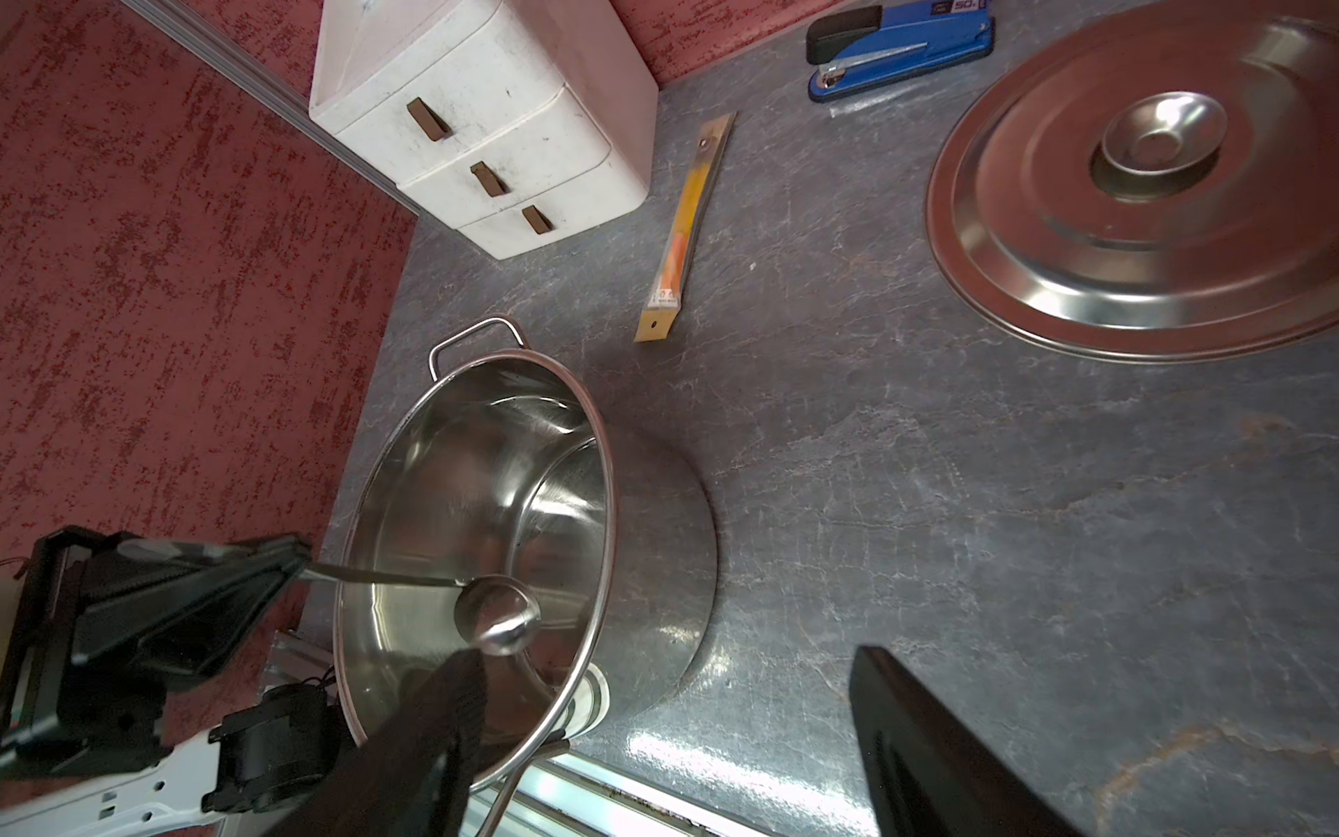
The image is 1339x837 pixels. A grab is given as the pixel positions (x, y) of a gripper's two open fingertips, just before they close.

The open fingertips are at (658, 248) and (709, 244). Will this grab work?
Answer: Yes

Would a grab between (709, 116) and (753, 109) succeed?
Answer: No

